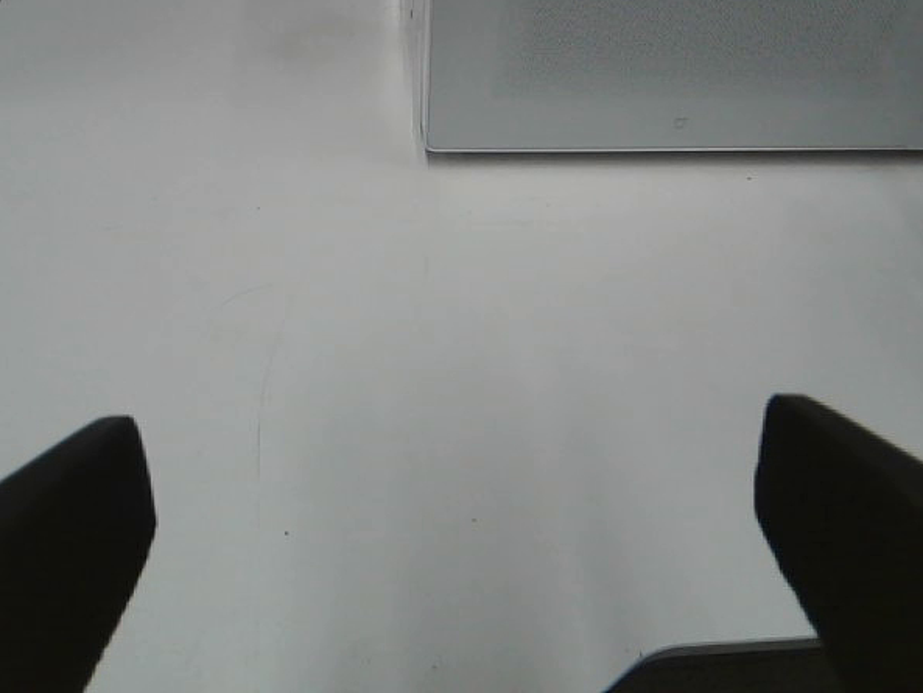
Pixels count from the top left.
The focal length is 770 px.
Along the approach direction, how far must the gripper still advance to reach the microwave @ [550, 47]?
[A] 5.3 inches
[B] 9.3 inches
[C] 16.3 inches
[D] 28.5 inches
C
Are you pointing at the microwave closely enough that the miss is under 1.6 inches?
[A] Yes
[B] No
B
